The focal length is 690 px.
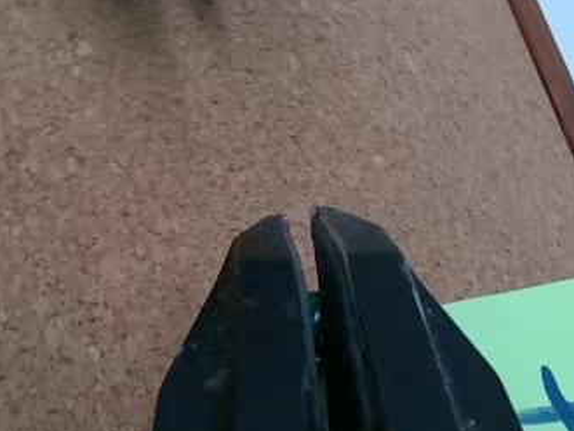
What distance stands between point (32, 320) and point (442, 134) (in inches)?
5.44

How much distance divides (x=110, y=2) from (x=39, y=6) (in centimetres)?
1.8

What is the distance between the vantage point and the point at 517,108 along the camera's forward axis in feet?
0.80

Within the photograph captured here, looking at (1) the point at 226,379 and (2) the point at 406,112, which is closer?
(1) the point at 226,379

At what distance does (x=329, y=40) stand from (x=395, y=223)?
59 mm

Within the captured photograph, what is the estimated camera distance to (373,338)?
7.1cm

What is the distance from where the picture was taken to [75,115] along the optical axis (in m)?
0.14

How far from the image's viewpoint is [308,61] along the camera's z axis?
0.631 ft

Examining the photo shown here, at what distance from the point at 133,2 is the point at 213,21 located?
0.02 meters

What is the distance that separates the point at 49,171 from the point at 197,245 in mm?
35

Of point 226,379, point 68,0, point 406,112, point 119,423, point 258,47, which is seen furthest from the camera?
point 406,112

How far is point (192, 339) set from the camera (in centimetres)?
7.2

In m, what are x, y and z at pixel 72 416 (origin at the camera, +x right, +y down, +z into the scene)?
(-0.038, 0.035, 0.119)

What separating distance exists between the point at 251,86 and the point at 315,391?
0.400 ft

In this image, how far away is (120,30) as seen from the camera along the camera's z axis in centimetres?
15.9

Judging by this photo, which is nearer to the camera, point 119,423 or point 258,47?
point 119,423

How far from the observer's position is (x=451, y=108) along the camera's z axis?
0.725ft

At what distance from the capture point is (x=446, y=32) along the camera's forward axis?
0.24 meters

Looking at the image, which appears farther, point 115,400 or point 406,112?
point 406,112

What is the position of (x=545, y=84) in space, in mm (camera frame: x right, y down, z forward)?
(98, -50, 262)

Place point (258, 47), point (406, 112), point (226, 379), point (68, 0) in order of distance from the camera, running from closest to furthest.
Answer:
point (226, 379) → point (68, 0) → point (258, 47) → point (406, 112)

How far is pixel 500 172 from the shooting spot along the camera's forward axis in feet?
0.72

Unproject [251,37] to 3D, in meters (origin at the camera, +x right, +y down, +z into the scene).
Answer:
(-0.010, -0.049, 0.183)
